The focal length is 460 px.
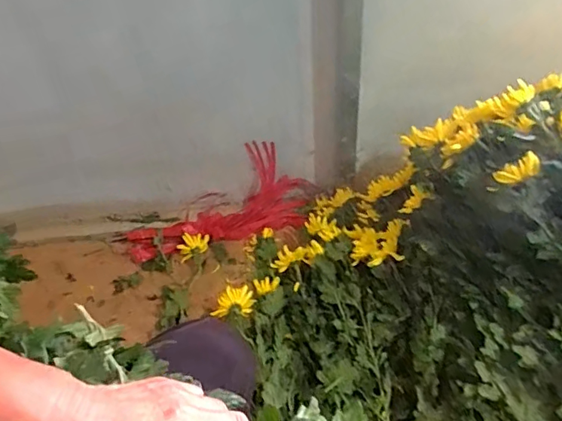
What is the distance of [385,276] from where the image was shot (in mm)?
863

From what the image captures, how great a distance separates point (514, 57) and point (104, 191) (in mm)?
990

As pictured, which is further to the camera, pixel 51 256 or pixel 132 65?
pixel 51 256

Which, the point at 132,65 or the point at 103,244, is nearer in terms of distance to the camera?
the point at 132,65

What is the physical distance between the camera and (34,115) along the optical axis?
0.98 meters

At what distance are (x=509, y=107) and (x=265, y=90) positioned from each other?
1.766 ft

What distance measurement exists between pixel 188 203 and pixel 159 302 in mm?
280

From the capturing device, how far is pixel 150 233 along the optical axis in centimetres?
106.2

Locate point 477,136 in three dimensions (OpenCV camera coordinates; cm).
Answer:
(31.2, -11.8, 73.1)

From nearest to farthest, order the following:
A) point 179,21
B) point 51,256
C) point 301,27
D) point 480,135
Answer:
point 480,135 < point 179,21 < point 301,27 < point 51,256

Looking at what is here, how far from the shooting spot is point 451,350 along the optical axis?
26.91 inches

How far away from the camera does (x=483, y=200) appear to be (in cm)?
71.1

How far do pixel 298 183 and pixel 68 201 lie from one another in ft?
1.85

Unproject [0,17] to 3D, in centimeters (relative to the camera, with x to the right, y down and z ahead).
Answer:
(-47.2, -32.5, 77.8)

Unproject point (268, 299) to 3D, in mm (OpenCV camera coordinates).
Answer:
(-25, 174, 904)

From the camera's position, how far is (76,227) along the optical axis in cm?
114.7

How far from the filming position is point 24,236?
3.694 feet

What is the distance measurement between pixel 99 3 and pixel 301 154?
52.9 cm

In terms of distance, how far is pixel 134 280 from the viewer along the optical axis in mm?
1006

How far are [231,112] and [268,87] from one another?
0.10 m

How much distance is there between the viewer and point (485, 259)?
2.249ft

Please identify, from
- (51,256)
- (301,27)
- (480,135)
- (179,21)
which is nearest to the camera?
(480,135)

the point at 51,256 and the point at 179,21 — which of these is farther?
the point at 51,256
